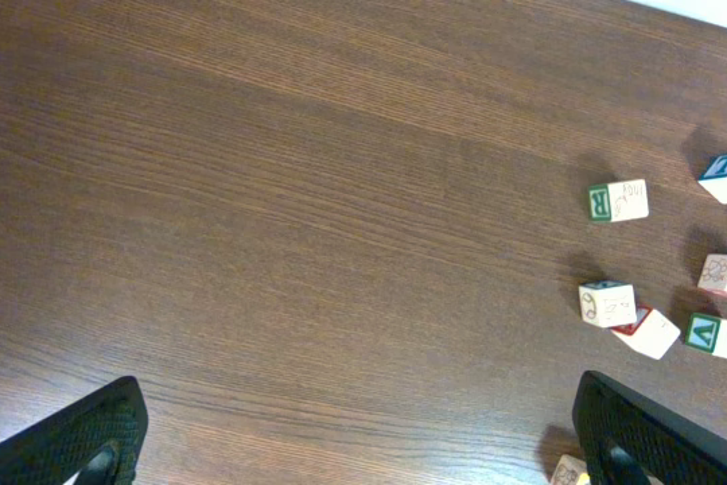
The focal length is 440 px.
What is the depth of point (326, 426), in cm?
36.3
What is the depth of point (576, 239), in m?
0.373
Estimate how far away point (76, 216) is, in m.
0.347
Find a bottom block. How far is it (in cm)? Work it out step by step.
Position in the image: (722, 337)
Opposite edges: (716, 356), (725, 319)
Size in pixels = sqrt((725 - 716)^2 + (356 - 319)^2) = 38 px
Real size: about 3.1 cm
Depth = focal length * real size / size in pixels = 440 * 3.1 / 38 = 35.9 cm
